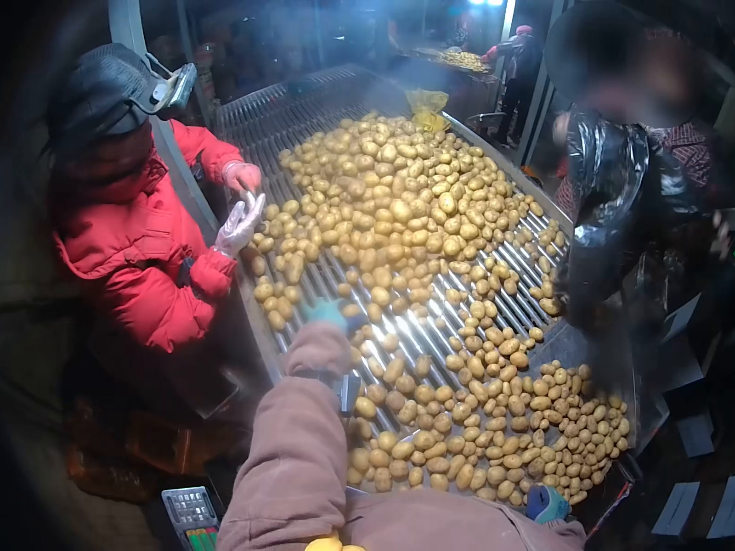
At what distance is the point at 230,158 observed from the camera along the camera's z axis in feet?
1.92

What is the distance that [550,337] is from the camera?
1.940 ft

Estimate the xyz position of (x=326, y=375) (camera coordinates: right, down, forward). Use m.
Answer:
(-0.069, 0.157, 0.428)

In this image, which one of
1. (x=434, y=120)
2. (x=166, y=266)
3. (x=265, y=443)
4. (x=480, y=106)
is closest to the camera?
(x=265, y=443)

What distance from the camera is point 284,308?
65.4 cm

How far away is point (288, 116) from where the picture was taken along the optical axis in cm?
119.0

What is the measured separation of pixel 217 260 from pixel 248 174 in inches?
7.62

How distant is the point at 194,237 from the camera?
1.787 feet

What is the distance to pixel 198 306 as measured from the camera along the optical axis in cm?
50.8

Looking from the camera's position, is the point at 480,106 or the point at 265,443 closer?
the point at 265,443

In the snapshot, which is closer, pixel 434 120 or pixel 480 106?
pixel 434 120

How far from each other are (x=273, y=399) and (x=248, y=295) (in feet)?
1.25

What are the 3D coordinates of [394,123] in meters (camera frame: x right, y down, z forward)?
(0.073, -0.510, 0.843)

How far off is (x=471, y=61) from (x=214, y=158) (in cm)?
248.6

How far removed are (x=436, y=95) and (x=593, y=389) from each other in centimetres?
125.0

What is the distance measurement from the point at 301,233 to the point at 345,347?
414mm

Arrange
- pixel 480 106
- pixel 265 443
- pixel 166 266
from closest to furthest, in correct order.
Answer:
pixel 265 443 < pixel 166 266 < pixel 480 106

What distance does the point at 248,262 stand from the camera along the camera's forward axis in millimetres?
732

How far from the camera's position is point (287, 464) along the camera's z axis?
0.24 m

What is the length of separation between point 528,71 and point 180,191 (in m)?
2.40

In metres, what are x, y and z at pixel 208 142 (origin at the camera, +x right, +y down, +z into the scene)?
(-0.433, -0.346, 0.602)

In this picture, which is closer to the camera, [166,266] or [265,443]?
[265,443]

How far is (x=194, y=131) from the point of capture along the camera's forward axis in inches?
23.08
